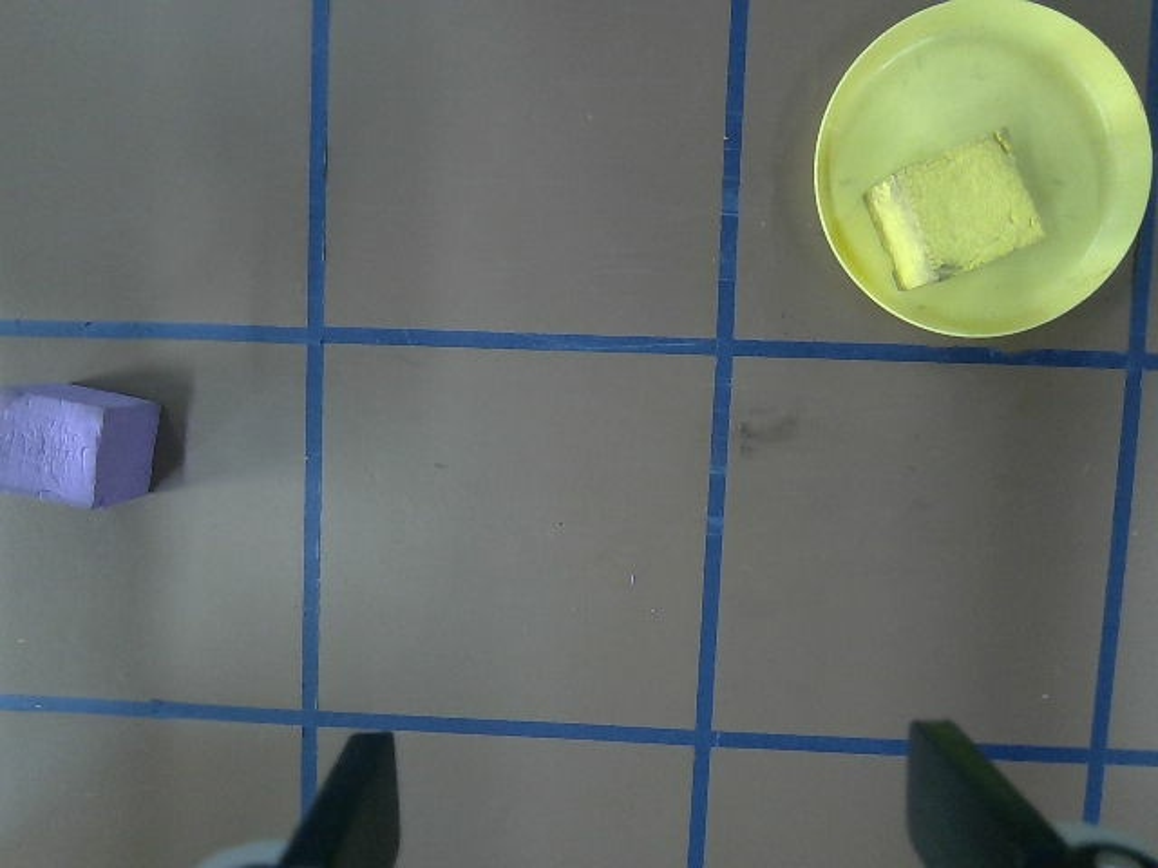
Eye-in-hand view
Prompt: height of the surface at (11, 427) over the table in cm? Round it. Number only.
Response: 6

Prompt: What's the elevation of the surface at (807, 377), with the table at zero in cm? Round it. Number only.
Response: 0

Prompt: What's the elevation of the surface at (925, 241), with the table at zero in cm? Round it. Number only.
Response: 6

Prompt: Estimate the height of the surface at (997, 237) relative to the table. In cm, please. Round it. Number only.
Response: 7

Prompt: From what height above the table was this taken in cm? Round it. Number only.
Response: 50

